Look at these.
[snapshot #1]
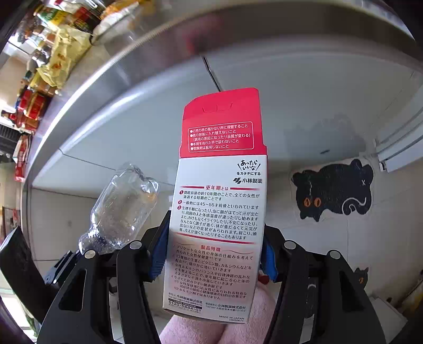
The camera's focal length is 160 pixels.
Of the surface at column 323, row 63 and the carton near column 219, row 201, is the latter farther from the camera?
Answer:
No.
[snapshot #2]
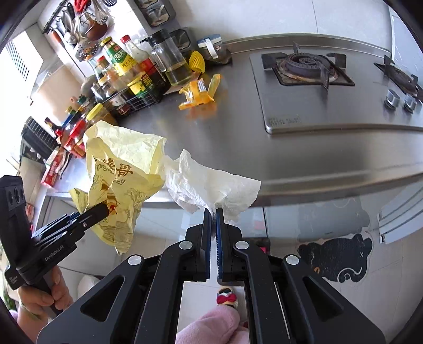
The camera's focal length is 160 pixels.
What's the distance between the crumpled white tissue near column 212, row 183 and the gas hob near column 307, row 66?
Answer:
35.1 cm.
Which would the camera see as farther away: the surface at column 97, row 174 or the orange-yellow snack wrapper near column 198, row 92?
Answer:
The orange-yellow snack wrapper near column 198, row 92.
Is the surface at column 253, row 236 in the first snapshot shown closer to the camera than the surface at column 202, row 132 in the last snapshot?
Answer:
Yes.
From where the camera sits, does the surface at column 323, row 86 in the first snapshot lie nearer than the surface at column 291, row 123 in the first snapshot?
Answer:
Yes.
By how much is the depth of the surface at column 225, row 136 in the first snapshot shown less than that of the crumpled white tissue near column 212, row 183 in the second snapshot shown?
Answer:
3.2 cm.
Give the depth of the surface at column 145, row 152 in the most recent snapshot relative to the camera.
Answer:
14.5 cm.
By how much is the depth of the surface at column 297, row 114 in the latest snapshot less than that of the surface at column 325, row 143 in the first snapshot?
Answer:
18.7 cm.
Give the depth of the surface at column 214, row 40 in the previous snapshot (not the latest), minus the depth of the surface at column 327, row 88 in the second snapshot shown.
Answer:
-13.8 cm.
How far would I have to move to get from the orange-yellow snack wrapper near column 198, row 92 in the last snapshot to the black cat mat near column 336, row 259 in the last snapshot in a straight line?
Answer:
104.7 cm.
